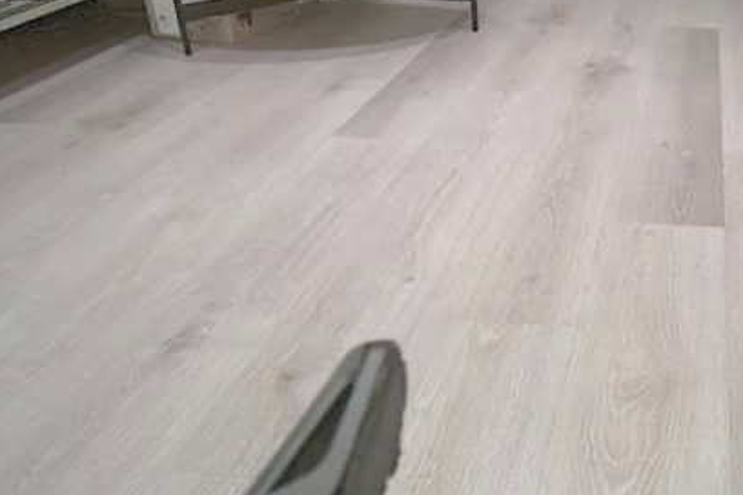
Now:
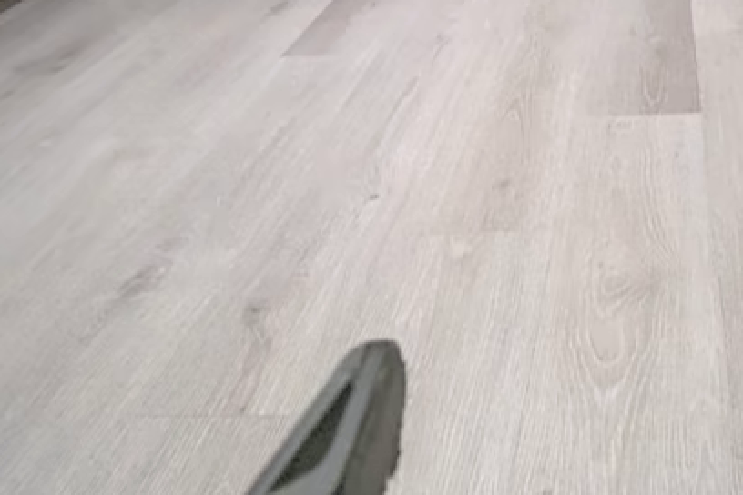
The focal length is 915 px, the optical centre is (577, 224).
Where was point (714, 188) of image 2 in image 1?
[731, 304]
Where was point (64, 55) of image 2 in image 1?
[125, 113]
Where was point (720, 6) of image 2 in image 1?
out of view
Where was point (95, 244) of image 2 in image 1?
[141, 300]
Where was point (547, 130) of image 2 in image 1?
[576, 231]
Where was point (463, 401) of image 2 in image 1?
[477, 488]
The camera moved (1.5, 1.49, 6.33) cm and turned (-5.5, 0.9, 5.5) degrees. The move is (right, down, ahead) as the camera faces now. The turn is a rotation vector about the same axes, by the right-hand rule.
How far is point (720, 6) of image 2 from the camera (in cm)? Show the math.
Match in image 1: out of view, so can't triangulate
Depth by eye ≈ 170.1 cm
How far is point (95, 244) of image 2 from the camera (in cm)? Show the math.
Match in image 1: (141, 300)
Lens distortion: small
Corrected for the turn = (141, 300) rotated by (5.5, -0.9, -5.5) degrees = (131, 255)
Disparity in x = 131 − 95 = 36 px
Pixels from centre = 131 − 577 = -446 px
Depth = (focal length × move right − pixels from centre × move ahead) / disparity = (915 × 1.5 − (-446) × 6.33) / 36 = (1372.5 − (-2823.18)) / 36 = 4195.68 / 36 = 116.5 cm
